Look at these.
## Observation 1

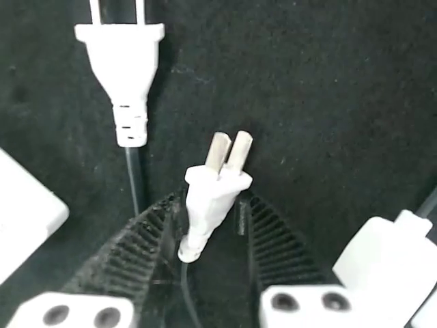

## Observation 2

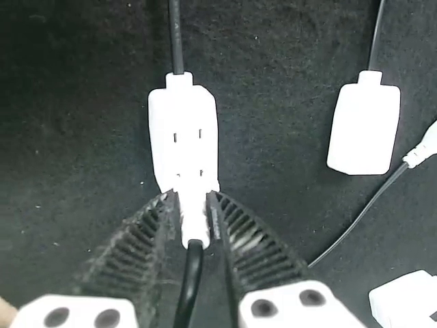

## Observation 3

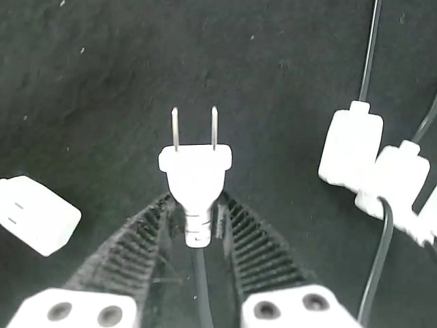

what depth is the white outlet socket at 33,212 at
194 millimetres
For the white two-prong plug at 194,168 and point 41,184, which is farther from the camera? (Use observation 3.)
point 41,184
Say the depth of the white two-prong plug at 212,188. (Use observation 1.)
107 millimetres
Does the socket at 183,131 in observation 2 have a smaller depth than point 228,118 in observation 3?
yes
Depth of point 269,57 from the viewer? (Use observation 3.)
208 millimetres
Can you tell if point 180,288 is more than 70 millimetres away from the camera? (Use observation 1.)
yes
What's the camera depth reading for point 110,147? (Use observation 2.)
155 millimetres
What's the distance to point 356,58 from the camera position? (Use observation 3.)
214 millimetres
